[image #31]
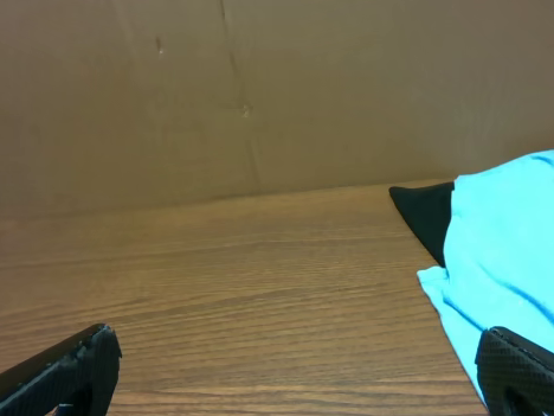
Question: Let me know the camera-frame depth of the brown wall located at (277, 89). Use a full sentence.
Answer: In this image, the depth of the brown wall located at (277, 89) is roughly 57.1 cm.

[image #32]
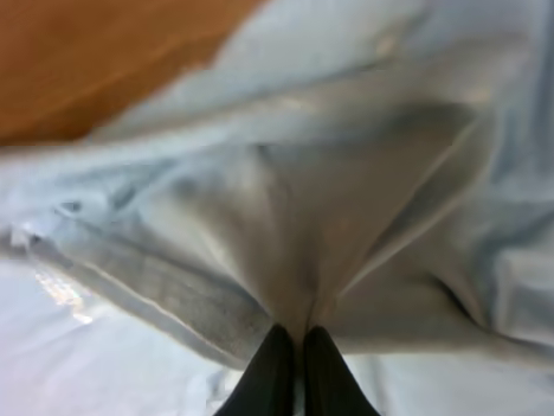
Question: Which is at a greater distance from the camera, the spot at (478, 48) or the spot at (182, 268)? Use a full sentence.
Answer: Comparing the spot at (182, 268) and the spot at (478, 48), the more distant object is the spot at (182, 268).

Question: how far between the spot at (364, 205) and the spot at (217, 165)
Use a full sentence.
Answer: Measured in 3D, the distance from the spot at (364, 205) to the spot at (217, 165) is 7.5 cm.

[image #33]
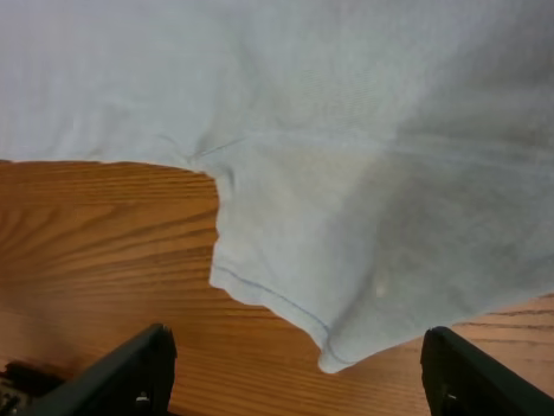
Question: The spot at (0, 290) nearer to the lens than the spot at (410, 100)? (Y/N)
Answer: N

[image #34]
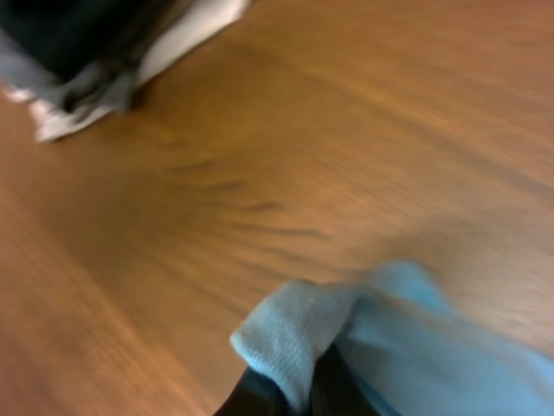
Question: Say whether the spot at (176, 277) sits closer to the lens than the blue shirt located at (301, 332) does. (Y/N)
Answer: N

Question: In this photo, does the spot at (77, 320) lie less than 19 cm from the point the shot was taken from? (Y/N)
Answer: N

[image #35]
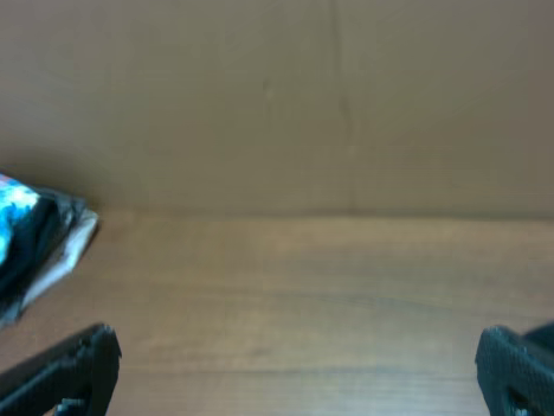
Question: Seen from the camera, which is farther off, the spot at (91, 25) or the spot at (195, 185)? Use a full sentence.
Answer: Between the spot at (195, 185) and the spot at (91, 25), the one that lies farther from the camera is the spot at (195, 185).

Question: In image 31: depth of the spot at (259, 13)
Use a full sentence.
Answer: Seen from the camera, the spot at (259, 13) lies at a depth of 52.3 cm.

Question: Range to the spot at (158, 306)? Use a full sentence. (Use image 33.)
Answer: As far as I can tell, the spot at (158, 306) is 29.9 cm from the camera.

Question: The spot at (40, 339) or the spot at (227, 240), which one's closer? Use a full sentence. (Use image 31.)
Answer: Comparing how far the spot at (227, 240) and the spot at (40, 339) are from the camera, the nearer is the spot at (40, 339).

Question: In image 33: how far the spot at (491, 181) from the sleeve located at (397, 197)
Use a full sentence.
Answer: The 3D distance between the spot at (491, 181) and the sleeve located at (397, 197) comes to 4.0 cm.

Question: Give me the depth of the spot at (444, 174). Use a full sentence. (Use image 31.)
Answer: As far as I can tell, the spot at (444, 174) is 61.6 cm from the camera.

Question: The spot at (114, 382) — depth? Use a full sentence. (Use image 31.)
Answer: Along the camera's viewing axis, the spot at (114, 382) is 9.6 cm out.

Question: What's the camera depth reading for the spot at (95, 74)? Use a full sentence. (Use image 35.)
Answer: The camera sees the spot at (95, 74) at a depth of 55.3 cm.

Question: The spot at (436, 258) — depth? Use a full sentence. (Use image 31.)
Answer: The distance from the camera to the spot at (436, 258) is 41.6 cm.

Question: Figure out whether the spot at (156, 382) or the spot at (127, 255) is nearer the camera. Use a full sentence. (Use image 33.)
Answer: Of the spot at (127, 255) and the spot at (156, 382), nearest the camera position is the spot at (156, 382).

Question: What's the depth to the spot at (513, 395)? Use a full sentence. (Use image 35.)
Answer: The distance from the camera to the spot at (513, 395) is 7.9 cm.

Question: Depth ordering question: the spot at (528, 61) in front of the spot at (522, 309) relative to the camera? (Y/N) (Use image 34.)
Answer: N

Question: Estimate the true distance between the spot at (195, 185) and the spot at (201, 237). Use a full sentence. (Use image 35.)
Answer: Going straight from the spot at (195, 185) to the spot at (201, 237) covers 9.3 cm.

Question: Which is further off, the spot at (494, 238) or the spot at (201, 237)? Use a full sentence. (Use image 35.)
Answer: Of the spot at (494, 238) and the spot at (201, 237), the more remote from the camera is the spot at (201, 237).

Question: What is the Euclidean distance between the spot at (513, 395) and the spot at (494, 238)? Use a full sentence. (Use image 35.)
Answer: distance from the spot at (513, 395) to the spot at (494, 238) is roughly 55.8 cm

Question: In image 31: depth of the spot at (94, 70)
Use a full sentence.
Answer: The distance between the camera and the spot at (94, 70) comes out to 57.2 cm.

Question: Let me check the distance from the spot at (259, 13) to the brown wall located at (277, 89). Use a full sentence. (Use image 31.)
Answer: A string stretched from the spot at (259, 13) to the brown wall located at (277, 89) would measure 10.4 cm.

